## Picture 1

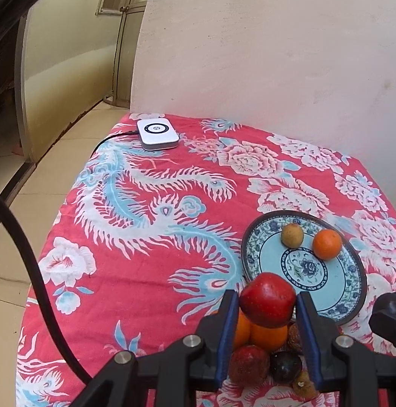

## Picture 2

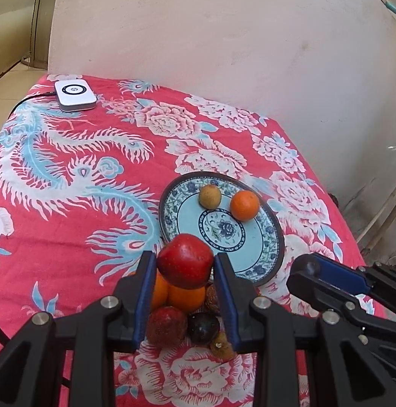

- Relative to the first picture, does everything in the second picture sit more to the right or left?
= left
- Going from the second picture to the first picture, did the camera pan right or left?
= left
